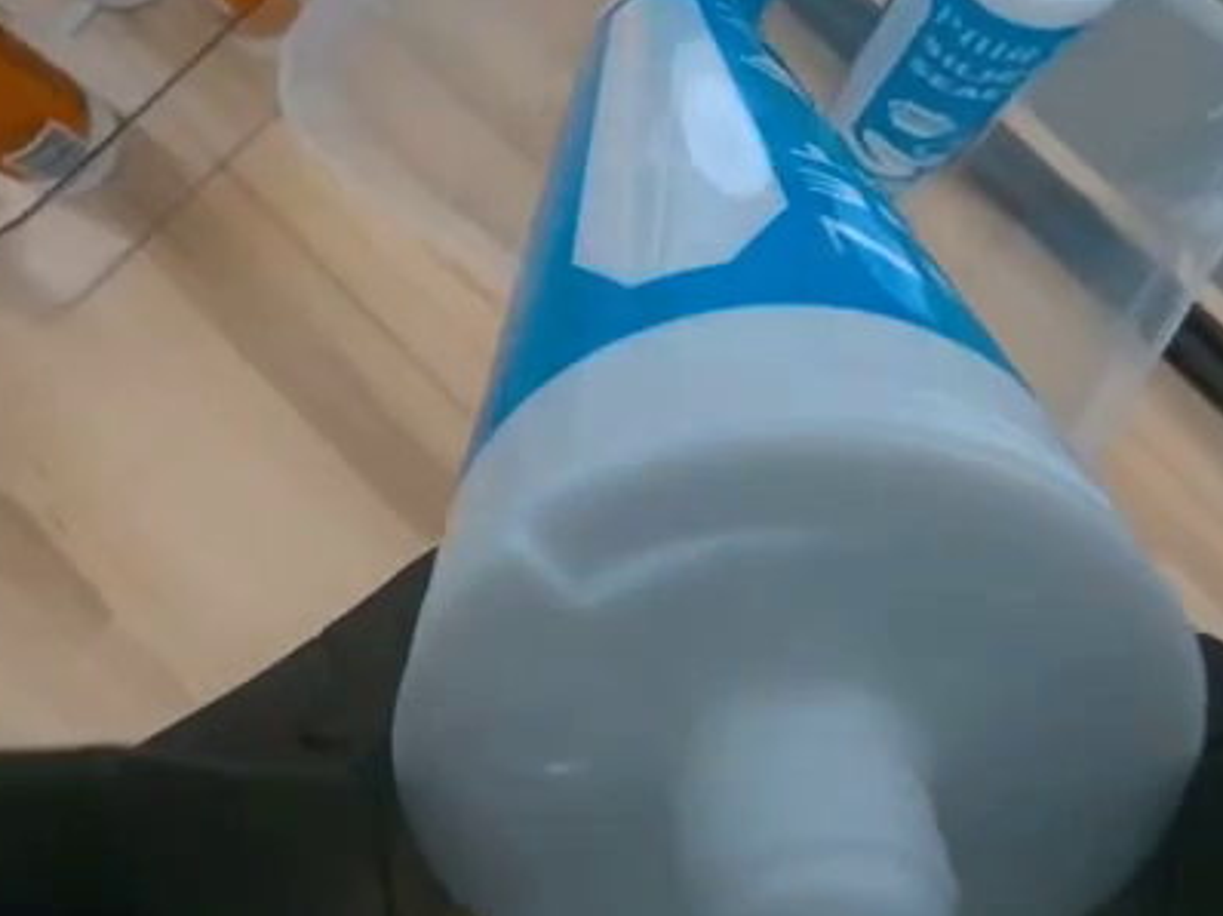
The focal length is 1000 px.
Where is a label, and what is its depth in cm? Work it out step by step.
Position in the image: (944, 63)
Edges: (873, 31), (994, 115)
Apparent size = √((994 − 873)² + (115 − 31)²) = 147 px
Physical size ≈ 4.2 cm
Depth = focal length × physical size ÷ apparent size = 1000 × 4.2 ÷ 147 = 28.6 cm
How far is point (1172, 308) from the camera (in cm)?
28.5
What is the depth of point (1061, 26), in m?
0.229
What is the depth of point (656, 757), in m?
0.062
